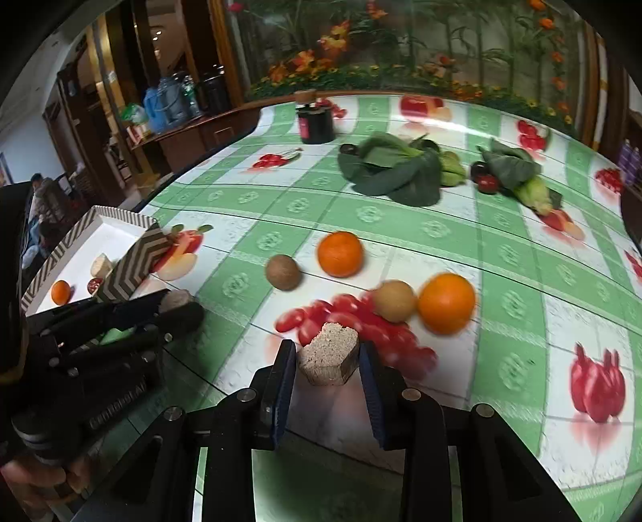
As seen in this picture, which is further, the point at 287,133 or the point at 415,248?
the point at 287,133

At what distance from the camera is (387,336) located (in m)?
0.134

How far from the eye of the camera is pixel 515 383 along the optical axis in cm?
10.1

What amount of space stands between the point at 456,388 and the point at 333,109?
47.3 cm

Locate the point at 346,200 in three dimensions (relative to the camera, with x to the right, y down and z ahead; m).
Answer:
(0.022, -0.080, 0.223)

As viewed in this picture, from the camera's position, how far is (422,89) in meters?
0.752

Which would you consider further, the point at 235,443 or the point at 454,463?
the point at 454,463

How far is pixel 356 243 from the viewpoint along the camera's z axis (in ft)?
0.502

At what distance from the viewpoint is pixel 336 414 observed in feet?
0.366

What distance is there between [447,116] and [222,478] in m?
0.472

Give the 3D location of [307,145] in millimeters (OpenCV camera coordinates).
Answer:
(-24, -222, 346)

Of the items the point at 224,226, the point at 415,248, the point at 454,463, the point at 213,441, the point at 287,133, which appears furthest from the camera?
the point at 287,133

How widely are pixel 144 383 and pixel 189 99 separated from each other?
66.32 inches

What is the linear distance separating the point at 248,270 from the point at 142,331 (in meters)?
0.093

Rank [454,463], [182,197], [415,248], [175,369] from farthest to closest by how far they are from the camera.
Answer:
[182,197] → [415,248] → [175,369] → [454,463]

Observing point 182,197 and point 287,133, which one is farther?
point 287,133

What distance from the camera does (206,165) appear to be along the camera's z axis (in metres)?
0.363

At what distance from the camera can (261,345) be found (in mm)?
141

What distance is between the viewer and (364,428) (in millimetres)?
105

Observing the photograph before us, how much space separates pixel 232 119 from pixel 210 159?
997 mm

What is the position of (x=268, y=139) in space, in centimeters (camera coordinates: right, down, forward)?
(-10.3, -27.5, 40.1)

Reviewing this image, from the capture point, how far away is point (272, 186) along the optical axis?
0.263 metres

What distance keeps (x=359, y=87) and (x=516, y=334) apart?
1.168 m
